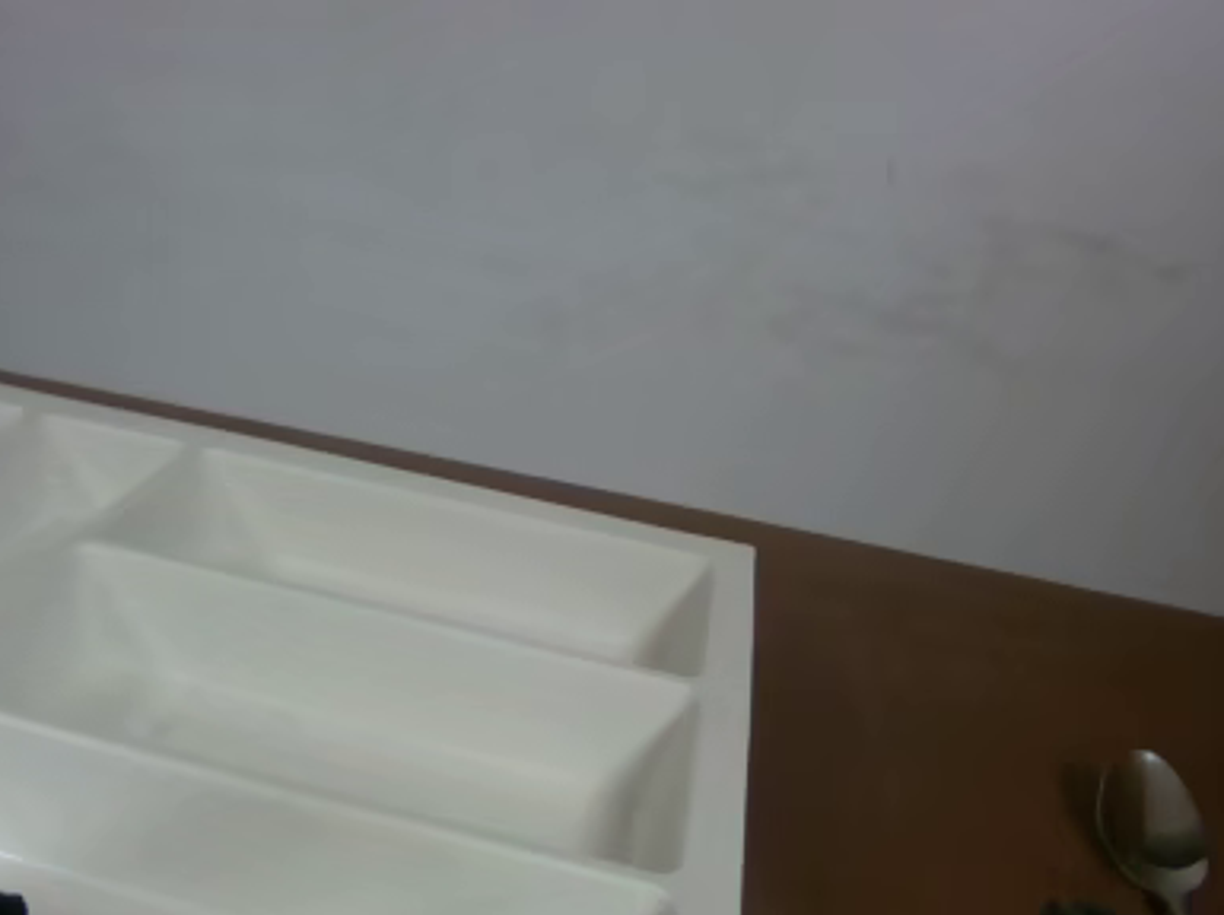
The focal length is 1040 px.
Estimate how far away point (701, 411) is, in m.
0.597
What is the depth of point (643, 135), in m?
0.533
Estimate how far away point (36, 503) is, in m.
0.485
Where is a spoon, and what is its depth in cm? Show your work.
Location: (1149, 824)
Endpoints: (1131, 876), (1202, 829)
Apparent size = √((1202 − 1131)² + (876 − 829)²) = 85 px
Real size ≈ 3.4 cm
Distance from the camera = focal length × real size ÷ apparent size = 1040 × 3.4 ÷ 85 = 41.6 cm
